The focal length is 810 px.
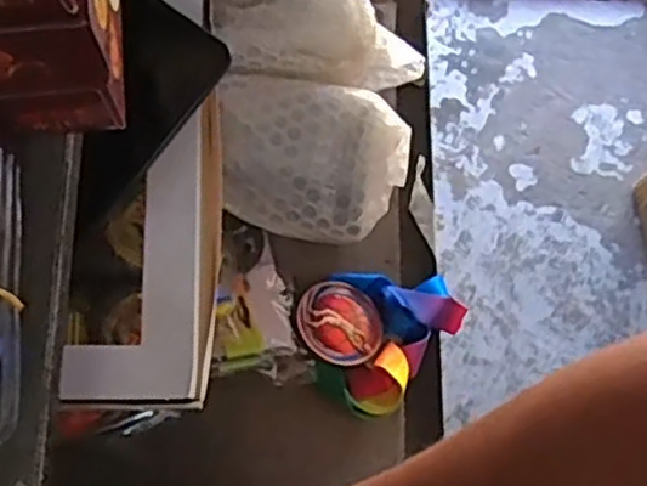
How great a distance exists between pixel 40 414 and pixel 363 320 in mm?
329

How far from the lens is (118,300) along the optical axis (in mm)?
423

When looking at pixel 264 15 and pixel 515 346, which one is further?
pixel 515 346

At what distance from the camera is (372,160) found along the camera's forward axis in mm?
504

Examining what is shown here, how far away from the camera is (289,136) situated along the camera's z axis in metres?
0.506

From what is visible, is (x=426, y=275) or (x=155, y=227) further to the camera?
(x=426, y=275)

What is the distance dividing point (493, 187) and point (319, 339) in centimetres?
98.3

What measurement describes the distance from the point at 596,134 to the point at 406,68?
1.024 metres

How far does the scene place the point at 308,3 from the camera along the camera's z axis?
499mm

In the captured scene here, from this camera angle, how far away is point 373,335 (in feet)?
1.878

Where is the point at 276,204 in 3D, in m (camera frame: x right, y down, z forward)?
(-0.030, -0.024, 0.513)

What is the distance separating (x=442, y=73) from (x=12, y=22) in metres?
1.358

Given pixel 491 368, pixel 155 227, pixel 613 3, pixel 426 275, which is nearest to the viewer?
pixel 155 227

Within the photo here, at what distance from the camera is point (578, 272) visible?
1.443m

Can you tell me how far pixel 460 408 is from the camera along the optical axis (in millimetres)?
1357

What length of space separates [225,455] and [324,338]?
4.24 inches

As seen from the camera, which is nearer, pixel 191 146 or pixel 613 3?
pixel 191 146

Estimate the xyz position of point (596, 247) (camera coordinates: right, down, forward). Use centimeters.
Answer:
(48.7, 0.8, 145.5)

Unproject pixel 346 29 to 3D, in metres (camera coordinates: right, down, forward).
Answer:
(0.015, -0.137, 0.519)

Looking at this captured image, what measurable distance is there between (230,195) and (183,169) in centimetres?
9.5

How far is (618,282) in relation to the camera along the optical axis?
1.443m

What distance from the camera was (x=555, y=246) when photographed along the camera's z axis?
1.454 metres

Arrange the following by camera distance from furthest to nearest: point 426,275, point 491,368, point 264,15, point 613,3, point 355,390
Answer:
point 613,3 → point 491,368 → point 426,275 → point 355,390 → point 264,15
